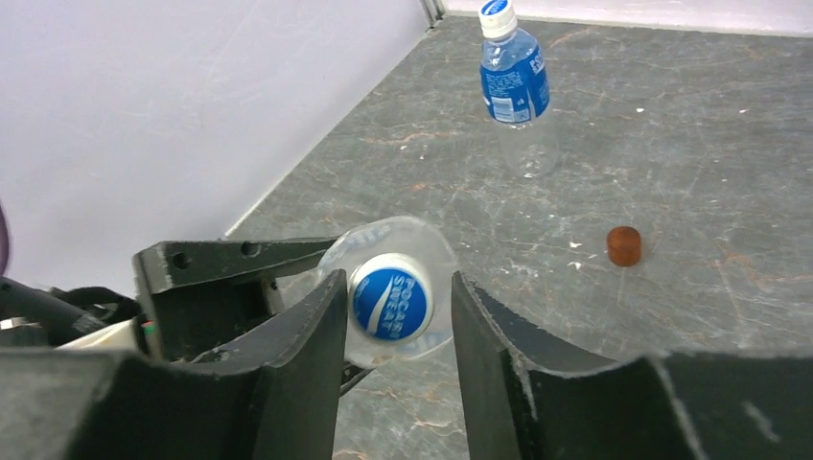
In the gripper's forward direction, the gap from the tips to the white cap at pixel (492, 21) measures 29 centimeters.
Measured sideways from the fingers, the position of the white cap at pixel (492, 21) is 8 centimeters to the right.
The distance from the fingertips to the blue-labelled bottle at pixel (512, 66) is 31 centimeters.
